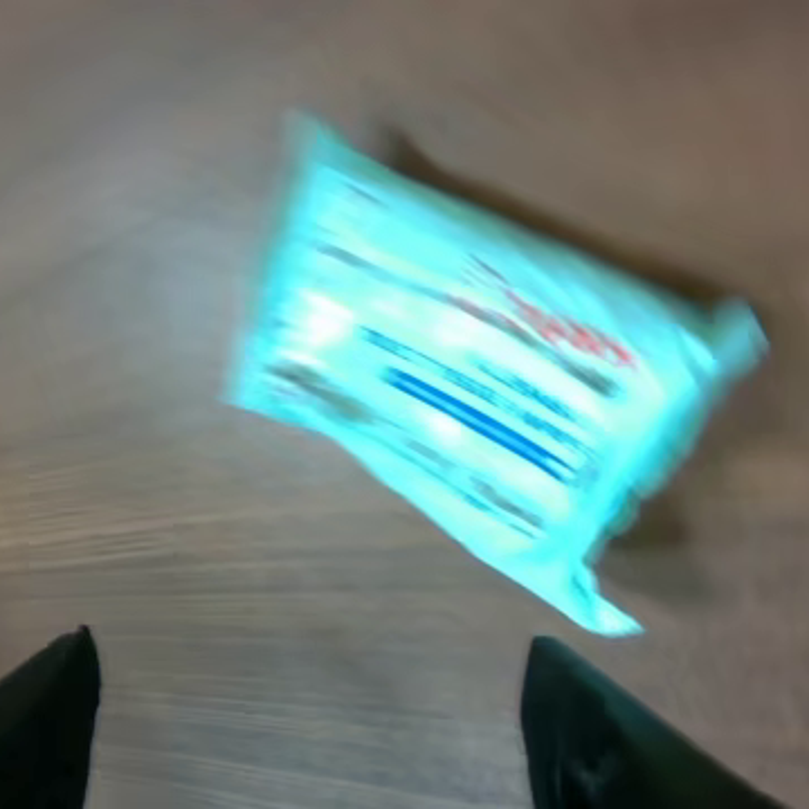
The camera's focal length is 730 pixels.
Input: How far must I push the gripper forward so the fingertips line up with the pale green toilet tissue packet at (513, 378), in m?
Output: 0.077 m.
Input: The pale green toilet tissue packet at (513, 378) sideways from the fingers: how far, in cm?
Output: Right: 4.5 cm.
